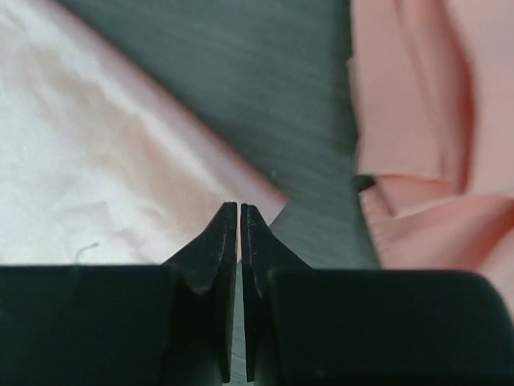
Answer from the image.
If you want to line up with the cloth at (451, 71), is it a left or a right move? right
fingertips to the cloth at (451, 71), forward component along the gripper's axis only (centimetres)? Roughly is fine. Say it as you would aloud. five centimetres
